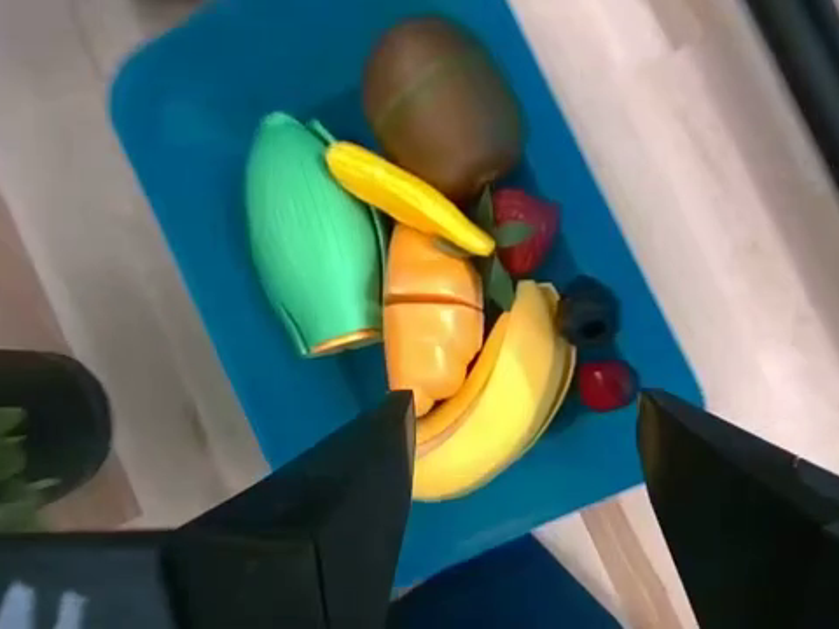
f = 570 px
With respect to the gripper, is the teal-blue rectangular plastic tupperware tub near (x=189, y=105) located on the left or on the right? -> left
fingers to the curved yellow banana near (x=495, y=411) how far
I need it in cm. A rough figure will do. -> 9
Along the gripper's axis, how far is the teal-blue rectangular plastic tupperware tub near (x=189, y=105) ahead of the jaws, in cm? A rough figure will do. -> 12
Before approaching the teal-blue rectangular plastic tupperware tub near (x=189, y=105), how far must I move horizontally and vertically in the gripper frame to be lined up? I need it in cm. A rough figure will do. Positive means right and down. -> (-11, -6)
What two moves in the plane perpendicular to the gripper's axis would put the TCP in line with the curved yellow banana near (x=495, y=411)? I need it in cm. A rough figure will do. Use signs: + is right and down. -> (-1, 5)
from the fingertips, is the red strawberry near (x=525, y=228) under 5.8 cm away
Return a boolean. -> false
